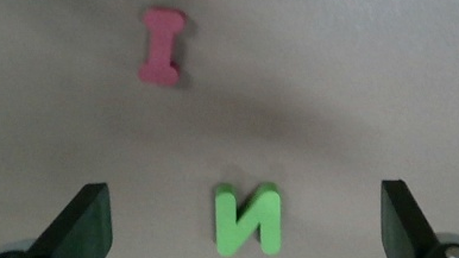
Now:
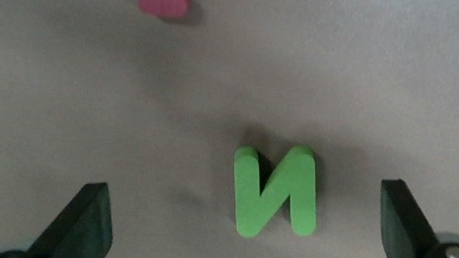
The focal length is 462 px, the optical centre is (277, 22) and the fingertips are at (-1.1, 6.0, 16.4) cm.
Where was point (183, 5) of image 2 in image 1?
[175, 76]
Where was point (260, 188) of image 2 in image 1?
[236, 217]
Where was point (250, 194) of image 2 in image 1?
[228, 221]
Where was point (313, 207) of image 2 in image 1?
[278, 233]
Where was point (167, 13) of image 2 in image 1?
[161, 82]
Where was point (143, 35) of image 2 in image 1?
[141, 98]
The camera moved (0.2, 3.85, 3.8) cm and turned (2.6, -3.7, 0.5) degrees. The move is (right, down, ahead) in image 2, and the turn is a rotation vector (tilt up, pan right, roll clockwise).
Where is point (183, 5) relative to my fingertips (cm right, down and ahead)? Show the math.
In image 1: (175, 76)
Lens distortion: small
With the camera's turn undone = (175, 76) rotated by (-2.6, 3.7, -0.5) degrees = (206, 97)
Shift in y = 97 - 5 = 92 px
Pixels from centre = 97 - 22 = 75 px
Depth = (focal length * move down - pixels from centre * move ahead) / shift = (462 * 3.85 - 75 * 3.8) / 92 = (1778.7 - 285) / 92 = 1493.7 / 92 = 16.2 cm
Right of the camera = (x - centre x) * depth / focal length = (183 - 277) * 16.2 / 462 = -3.3 cm
Down from the camera = (y - centre y) * depth / focal length = (5 - 22) * 16.2 / 462 = -0.6 cm
From the fingertips = (right, down, depth) - fingertips = (-3.3, -0.6, 16.2) - (-1.1, 6.0, 16.4) = (-2.2, -6.6, -0.2) cm
Is that point where the fingertips would close? no
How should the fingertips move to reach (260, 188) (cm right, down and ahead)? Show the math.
In image 1: (236, 217)
Lens distortion: small
With the camera's turn undone = (236, 217) rotated by (-2.6, 3.7, -0.5) degrees = (267, 242)
Shift in y = 242 - 188 = 54 px
Pixels from centre = 242 - 22 = 220 px
Depth = (focal length * move down - pixels from centre * move ahead) / shift = (462 * 3.85 - 220 * 3.8) / 54 = (1778.7 - 836) / 54 = 942.7 / 54 = 17.5 cm
Right of the camera = (x - centre x) * depth / focal length = (260 - 277) * 17.5 / 462 = -0.6 cm
Down from the camera = (y - centre y) * depth / focal length = (188 - 22) * 17.5 / 462 = 6.3 cm
From the fingertips = (right, down, depth) - fingertips = (-0.6, 6.3, 17.5) - (-1.1, 6.0, 16.4) = (0.5, 0.3, 1.1) cm
Is that point where the fingertips would close? maybe
